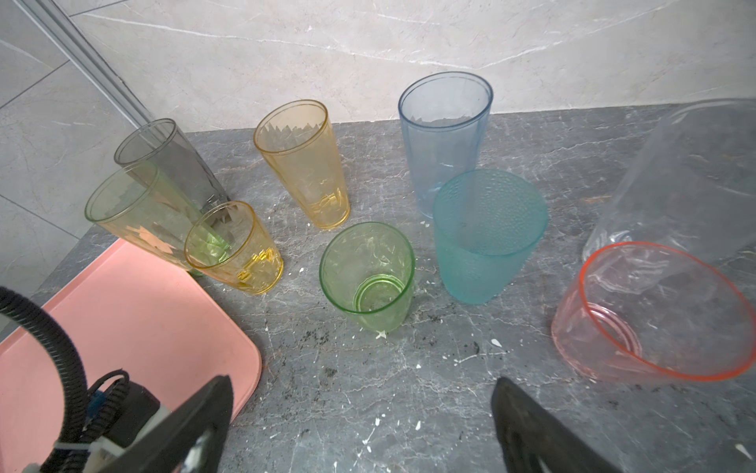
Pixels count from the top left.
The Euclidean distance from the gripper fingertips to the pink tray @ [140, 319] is forty-one centimetres.
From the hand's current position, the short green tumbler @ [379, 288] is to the right.
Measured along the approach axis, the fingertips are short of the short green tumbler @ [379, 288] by nineteen centimetres.
